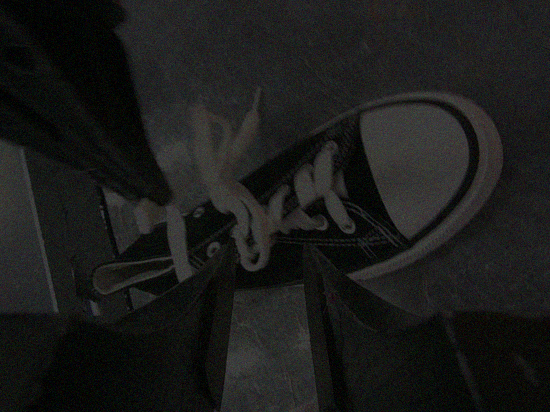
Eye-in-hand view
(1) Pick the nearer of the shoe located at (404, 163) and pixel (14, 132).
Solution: pixel (14, 132)
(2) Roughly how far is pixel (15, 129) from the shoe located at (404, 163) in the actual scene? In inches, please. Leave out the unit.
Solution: 6.2
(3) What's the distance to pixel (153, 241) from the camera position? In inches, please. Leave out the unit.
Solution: 9.5
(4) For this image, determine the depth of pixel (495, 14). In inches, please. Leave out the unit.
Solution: 6.9
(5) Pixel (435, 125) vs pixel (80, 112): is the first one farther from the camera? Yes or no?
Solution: Yes.
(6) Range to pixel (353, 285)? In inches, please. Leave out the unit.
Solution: 3.8
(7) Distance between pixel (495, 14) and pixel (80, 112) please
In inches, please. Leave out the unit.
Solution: 8.1
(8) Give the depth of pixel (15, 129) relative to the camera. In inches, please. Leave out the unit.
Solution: 4.5
